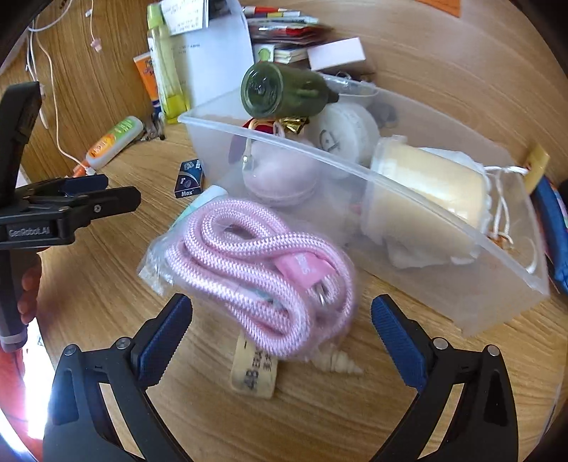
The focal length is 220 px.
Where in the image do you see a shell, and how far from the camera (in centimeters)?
(337, 361), 10.2 centimeters

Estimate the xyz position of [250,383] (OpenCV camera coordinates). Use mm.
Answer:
(-15, 75, 93)

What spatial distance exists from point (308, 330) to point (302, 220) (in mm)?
77

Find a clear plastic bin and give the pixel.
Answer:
[443,221]

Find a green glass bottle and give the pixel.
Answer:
(280, 92)

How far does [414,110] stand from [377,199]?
15.5cm

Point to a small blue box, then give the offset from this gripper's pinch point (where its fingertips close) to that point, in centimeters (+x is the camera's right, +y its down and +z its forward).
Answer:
[190, 177], offset (-8.9, -9.3, 6.5)

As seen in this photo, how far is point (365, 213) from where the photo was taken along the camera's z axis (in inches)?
4.00

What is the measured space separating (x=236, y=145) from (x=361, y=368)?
0.151 m

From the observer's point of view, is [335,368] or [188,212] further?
[188,212]

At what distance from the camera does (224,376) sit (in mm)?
104

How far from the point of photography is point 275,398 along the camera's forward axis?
0.316ft

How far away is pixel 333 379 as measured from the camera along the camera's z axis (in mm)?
101

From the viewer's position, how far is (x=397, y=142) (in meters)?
0.105

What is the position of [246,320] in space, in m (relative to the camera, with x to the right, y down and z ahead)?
(-0.016, 0.039, 0.097)

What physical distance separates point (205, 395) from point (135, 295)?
88mm

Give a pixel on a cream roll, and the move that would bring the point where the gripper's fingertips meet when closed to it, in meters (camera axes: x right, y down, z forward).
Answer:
(426, 188), offset (0.070, -0.060, -0.042)

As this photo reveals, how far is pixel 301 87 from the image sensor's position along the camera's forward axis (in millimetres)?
120

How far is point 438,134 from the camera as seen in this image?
6.24 inches

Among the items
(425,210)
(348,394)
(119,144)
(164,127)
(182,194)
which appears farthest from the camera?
(164,127)

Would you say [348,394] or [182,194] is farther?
[182,194]

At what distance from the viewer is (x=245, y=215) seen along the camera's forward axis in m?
0.136

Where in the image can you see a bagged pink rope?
(256, 262)
